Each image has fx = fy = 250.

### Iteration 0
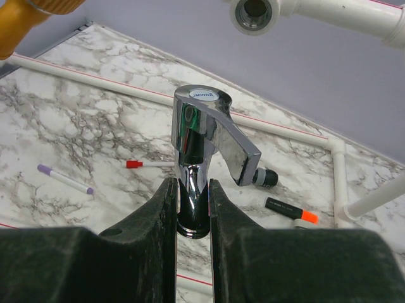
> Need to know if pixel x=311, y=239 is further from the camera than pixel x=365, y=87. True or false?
false
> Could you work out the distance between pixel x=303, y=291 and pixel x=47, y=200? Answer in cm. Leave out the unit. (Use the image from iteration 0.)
53.2

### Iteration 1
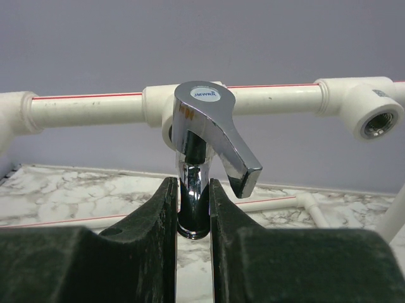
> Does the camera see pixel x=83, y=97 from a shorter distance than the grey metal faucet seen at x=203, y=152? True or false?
false
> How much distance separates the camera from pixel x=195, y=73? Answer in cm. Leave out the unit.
51.8
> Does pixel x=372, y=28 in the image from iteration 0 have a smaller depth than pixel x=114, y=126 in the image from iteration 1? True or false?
true
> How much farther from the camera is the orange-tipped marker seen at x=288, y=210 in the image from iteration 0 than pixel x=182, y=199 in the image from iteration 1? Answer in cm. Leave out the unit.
37.1
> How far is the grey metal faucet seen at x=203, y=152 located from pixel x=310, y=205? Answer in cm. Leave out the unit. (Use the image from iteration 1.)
54.0
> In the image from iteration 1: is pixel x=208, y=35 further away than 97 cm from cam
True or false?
false
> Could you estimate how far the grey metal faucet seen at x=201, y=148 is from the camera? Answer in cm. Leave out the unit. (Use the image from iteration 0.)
12.1
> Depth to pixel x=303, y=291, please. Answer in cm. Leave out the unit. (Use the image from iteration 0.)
2.9
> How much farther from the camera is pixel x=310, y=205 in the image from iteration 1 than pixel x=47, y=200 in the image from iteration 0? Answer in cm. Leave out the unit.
12.5
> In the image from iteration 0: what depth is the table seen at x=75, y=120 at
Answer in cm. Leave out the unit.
56.6
